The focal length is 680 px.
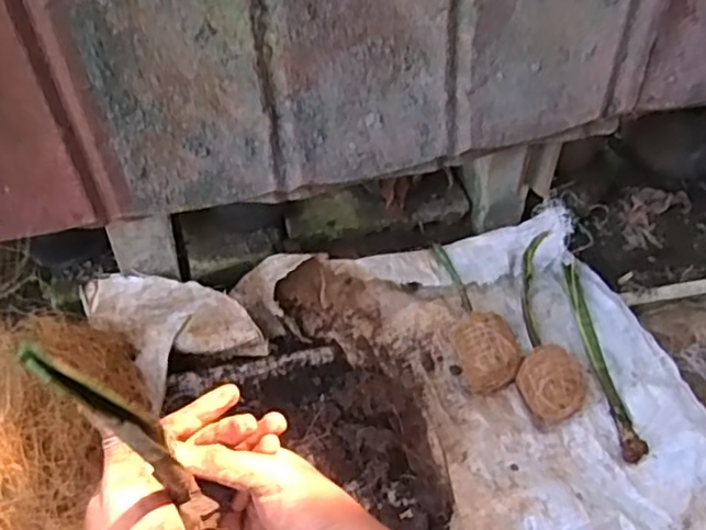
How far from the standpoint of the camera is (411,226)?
101.5cm

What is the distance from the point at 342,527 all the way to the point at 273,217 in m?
0.665

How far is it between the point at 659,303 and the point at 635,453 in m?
0.254

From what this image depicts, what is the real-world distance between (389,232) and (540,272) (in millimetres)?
229

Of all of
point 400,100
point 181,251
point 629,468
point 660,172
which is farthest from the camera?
point 660,172

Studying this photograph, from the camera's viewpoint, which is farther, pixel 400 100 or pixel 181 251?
pixel 181 251

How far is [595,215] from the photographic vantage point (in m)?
1.076

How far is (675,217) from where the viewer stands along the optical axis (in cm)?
107.0

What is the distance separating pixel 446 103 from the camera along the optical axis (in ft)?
2.415

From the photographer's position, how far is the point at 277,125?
0.696 meters

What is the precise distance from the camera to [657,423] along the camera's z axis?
32.97 inches

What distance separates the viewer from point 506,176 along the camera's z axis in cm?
94.8

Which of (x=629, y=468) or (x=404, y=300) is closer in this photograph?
(x=629, y=468)

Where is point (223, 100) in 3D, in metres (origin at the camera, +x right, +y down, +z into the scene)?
(-0.128, -0.163, 0.668)

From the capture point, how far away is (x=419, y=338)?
2.989 feet

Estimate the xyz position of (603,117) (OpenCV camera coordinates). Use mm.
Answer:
(299, -176, 817)

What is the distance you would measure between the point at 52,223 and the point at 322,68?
0.325 metres

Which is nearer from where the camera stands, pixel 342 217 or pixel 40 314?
pixel 40 314

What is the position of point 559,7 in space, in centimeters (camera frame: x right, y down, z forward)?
(21.3, -26.6, 70.6)

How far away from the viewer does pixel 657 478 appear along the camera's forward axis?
2.627 feet

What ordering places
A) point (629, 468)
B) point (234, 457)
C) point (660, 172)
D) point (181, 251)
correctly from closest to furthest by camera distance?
point (234, 457) → point (629, 468) → point (181, 251) → point (660, 172)

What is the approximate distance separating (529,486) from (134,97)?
589mm

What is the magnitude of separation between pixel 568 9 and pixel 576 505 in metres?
0.537
